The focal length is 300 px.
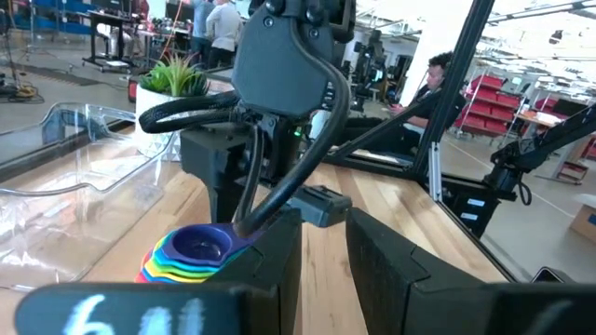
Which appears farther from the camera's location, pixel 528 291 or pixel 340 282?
pixel 340 282

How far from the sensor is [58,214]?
0.365 m

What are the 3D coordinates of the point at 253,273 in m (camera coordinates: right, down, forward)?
(-0.009, 0.021, 0.061)

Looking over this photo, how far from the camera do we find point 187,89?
55.7 centimetres

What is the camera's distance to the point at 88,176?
0.462 meters

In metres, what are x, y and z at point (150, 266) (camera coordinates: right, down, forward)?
(-0.117, 0.076, 0.235)

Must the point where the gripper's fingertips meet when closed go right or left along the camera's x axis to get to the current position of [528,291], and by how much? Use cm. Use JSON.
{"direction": "right", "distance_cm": 1.7}

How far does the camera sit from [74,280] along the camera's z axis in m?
0.285

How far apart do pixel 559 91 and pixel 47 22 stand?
292.38 inches

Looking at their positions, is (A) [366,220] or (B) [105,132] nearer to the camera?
(A) [366,220]

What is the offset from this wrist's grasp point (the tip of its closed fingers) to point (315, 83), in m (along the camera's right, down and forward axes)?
(-0.001, -0.071, 0.070)

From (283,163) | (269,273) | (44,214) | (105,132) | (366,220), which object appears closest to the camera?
(269,273)

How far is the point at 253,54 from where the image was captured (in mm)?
180

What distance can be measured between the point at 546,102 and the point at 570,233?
7.158 ft

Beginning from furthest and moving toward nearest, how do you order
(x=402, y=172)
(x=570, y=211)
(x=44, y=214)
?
(x=570, y=211), (x=402, y=172), (x=44, y=214)

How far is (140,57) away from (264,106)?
18.087 feet

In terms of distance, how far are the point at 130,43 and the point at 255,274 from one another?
5706 millimetres

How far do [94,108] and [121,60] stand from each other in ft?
16.528

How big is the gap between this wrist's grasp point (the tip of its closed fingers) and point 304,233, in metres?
0.348

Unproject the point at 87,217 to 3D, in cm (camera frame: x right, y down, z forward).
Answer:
(-26.6, 5.9, 37.3)

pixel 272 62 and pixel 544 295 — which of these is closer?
pixel 544 295

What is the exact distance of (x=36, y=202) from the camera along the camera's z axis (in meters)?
0.378

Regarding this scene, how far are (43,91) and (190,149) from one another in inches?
164.37

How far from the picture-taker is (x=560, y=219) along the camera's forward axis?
11.157 feet

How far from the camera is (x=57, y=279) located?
0.281 m

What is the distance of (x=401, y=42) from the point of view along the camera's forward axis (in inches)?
177.90

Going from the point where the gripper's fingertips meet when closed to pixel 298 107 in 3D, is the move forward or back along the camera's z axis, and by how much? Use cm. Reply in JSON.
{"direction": "forward", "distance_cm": 7.3}
